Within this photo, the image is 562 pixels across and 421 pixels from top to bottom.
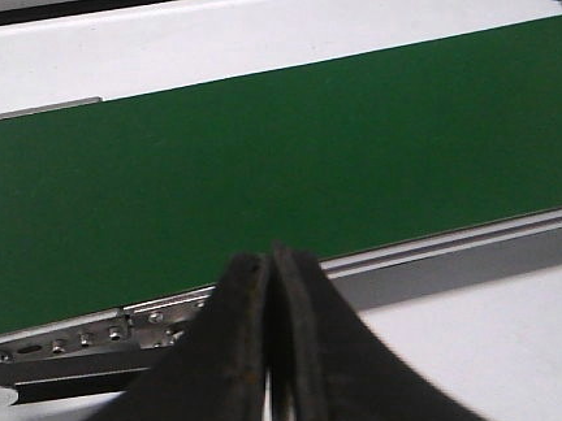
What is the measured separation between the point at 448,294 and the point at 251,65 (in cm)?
24.5

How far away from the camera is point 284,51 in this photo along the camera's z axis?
0.534 m

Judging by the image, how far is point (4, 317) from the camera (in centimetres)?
32.7

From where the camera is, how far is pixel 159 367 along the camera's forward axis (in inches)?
3.12

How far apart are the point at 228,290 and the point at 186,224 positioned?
259mm

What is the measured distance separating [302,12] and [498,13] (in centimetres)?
17.3

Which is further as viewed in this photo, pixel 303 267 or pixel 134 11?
pixel 134 11

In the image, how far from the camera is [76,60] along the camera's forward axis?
0.531 meters

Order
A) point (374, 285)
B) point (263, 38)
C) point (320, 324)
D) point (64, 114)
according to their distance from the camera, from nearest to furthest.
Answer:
point (320, 324) → point (374, 285) → point (64, 114) → point (263, 38)

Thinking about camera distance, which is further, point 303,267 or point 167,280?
point 167,280

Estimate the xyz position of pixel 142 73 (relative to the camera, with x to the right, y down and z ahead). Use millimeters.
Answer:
(-115, -114, 521)

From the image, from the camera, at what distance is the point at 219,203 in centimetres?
36.5

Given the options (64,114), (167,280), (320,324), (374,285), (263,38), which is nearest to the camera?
(320,324)

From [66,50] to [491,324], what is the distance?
39.9 centimetres

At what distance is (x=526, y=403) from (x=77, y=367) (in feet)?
0.792

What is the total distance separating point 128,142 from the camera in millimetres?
391

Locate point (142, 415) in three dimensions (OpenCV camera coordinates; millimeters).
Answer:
(-14, 21, 69)

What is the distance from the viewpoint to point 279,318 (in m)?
0.111

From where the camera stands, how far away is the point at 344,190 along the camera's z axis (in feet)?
1.210

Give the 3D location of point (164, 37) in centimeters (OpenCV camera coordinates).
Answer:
(-10.2, -15.2, 54.6)

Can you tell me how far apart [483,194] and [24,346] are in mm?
256

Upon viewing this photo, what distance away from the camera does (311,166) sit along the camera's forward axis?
379mm

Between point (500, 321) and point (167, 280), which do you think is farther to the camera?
point (500, 321)
